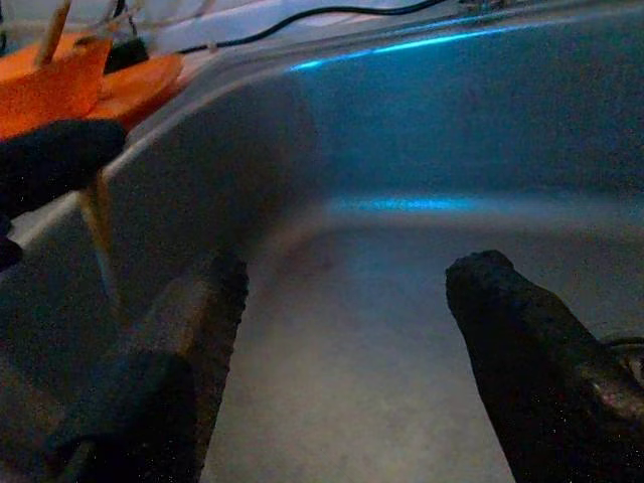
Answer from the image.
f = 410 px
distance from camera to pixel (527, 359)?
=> Close to 6.7 cm.
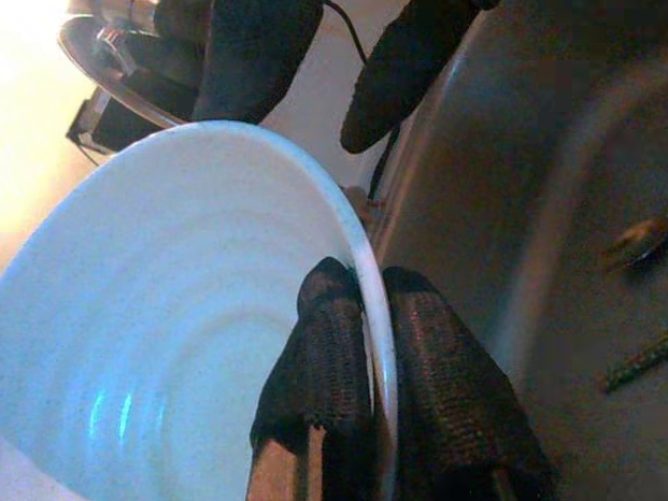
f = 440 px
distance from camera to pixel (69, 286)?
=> Close to 15.9 cm.
